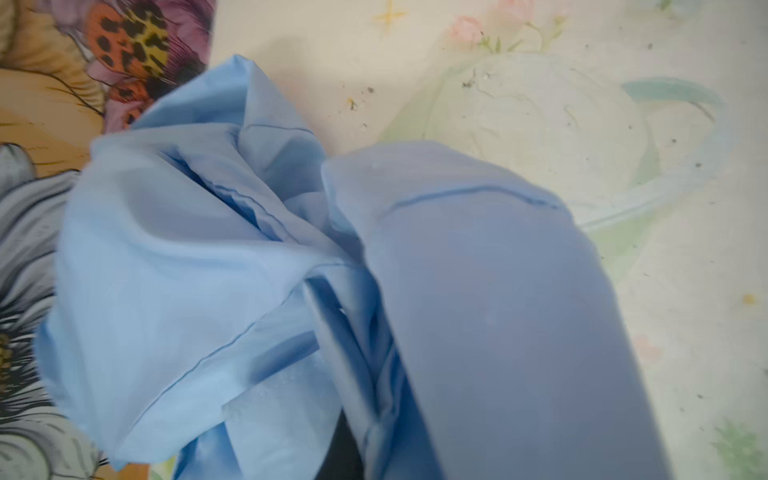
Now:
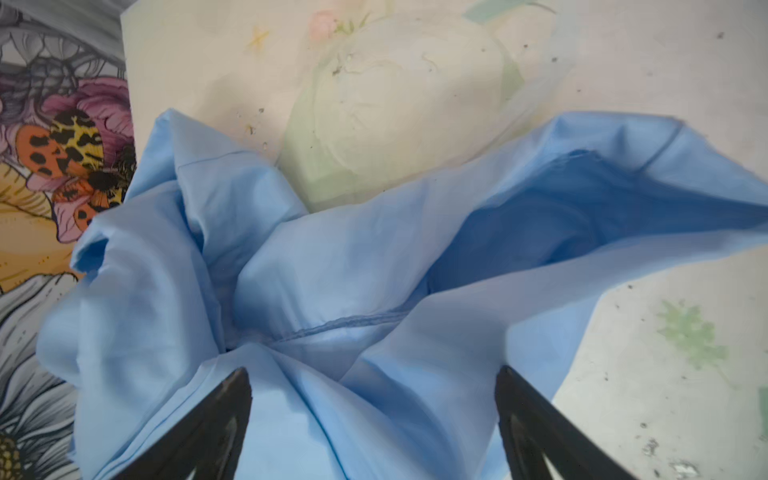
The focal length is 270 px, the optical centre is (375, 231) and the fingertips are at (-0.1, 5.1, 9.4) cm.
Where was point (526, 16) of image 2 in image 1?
[683, 112]
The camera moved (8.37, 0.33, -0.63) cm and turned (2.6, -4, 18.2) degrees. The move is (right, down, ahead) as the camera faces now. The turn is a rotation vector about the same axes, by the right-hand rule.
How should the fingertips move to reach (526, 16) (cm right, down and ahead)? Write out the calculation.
Match in image 1: (683, 112)
Lens distortion: small
Without the rotation = (683, 112) rotated by (-2.6, 4, -18.2) degrees = (665, 20)
Disparity in x = 665 - 526 = 139 px
Pixels from centre = 665 - 375 = 290 px
Depth = (focal length × move right - pixels from centre × move ahead) / disparity = (270 × 8.37 - 290 × (-0.63)) / 139 = (2259.9 - (-182.7)) / 139 = 2442.6 / 139 = 17.6 cm
Right of the camera ≈ 10.0 cm
Down from the camera ≈ -13.1 cm
From the fingertips = (right, down, depth) - fingertips = (10.0, -13.1, 17.6) - (-0.1, 5.1, 9.4) = (10.1, -18.2, 8.2) cm
Between the fingers? no
